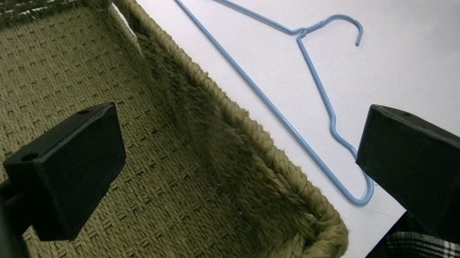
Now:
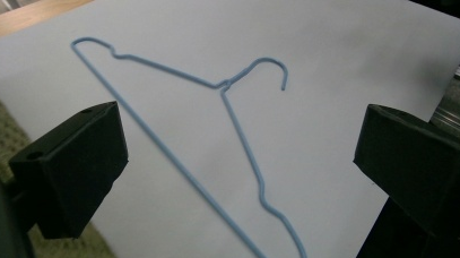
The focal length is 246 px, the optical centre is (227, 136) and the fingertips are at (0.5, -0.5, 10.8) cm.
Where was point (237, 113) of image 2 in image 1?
[312, 58]
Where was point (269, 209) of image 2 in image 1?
[339, 140]
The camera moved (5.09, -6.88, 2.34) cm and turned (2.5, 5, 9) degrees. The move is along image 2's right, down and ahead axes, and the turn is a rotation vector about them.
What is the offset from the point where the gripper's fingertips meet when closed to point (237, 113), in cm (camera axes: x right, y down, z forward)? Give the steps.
Match in image 1: (312, 58)
Lens distortion: small
Without the rotation = (312, 58) rotated by (-2.5, -5, -9) degrees = (276, 61)
Shift in y = 61 - 113 = -52 px
Pixels from centre = 61 - 136 = -75 px
Depth = (focal length · move down - pixels from centre · move ahead) / shift = (246 · (-6.88) - (-75) · 2.34) / (-52) = (-1692.48 - (-175.5)) / (-52) = -1516.98 / (-52) = 29.2 cm
Right of the camera = (x - centre x) · depth / focal length = (237 - 227) · 29.2 / 246 = 1.2 cm
Down from the camera = (y - centre y) · depth / focal length = (113 - 136) · 29.2 / 246 = -2.7 cm
Offset = (right, down, depth) - fingertips = (1.2, -2.7, 29.2) - (0.5, -0.5, 10.8) = (0.7, -2.2, 18.4) cm
Between the fingers? no
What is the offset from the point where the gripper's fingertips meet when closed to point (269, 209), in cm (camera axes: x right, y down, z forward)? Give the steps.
Match in image 1: (339, 140)
Lens distortion: small
Without the rotation = (339, 140) rotated by (-2.5, -5, -9) degrees = (314, 135)
Shift in y = 135 - 209 = -74 px
Pixels from centre = 135 - 136 = -1 px
Depth = (focal length · move down - pixels from centre · move ahead) / shift = (246 · (-6.88) - (-1) · 2.34) / (-74) = (-1692.48 - (-2.34)) / (-74) = -1690.14 / (-74) = 22.8 cm
Right of the camera = (x - centre x) · depth / focal length = (269 - 227) · 22.8 / 246 = 3.9 cm
Down from the camera = (y - centre y) · depth / focal length = (209 - 136) · 22.8 / 246 = 6.8 cm
Offset = (right, down, depth) - fingertips = (3.9, 6.8, 22.8) - (0.5, -0.5, 10.8) = (3.4, 7.3, 12.0) cm
Between the fingers? no
